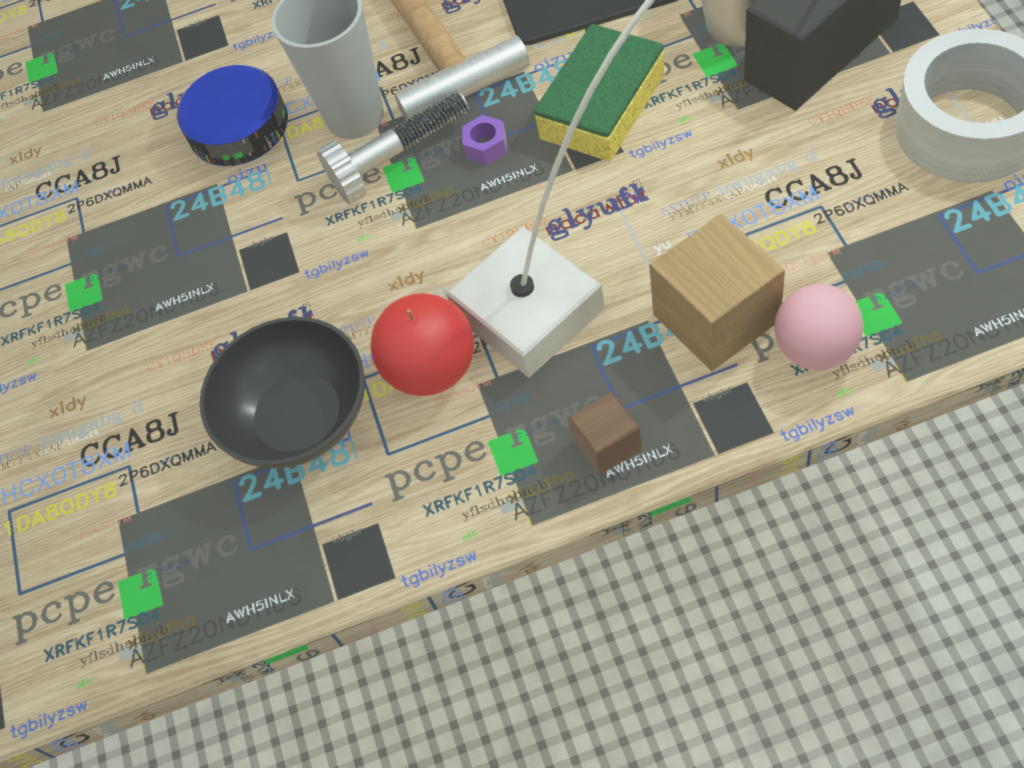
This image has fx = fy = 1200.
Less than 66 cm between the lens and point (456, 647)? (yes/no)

no

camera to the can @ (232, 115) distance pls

95.9 cm

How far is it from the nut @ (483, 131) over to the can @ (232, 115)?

20.2 cm

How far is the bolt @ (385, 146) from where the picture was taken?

92.4 cm

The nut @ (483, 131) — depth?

94.9 cm

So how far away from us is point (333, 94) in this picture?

92.3 cm

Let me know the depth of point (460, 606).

149.7 cm

